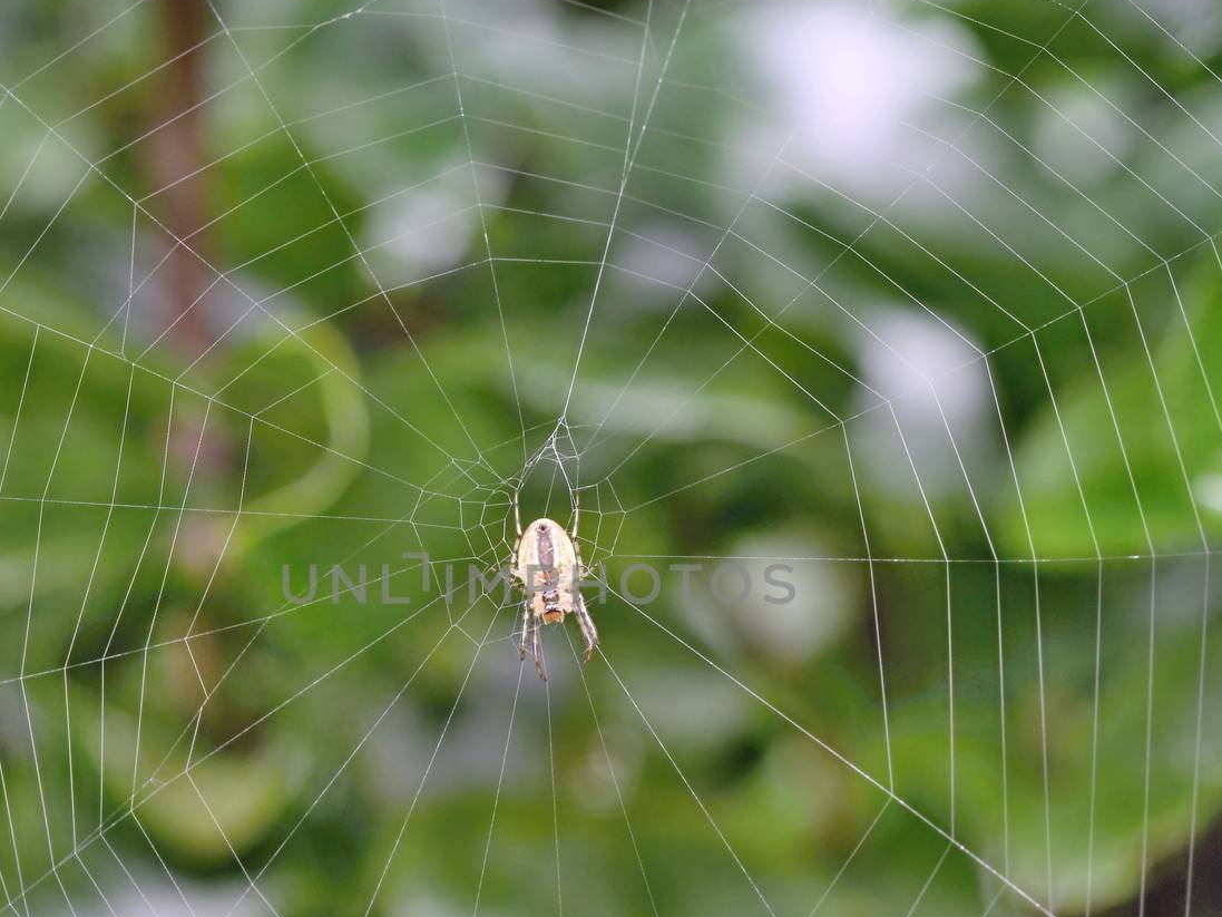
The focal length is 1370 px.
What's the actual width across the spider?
~0.6 cm
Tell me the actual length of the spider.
~1.5 cm
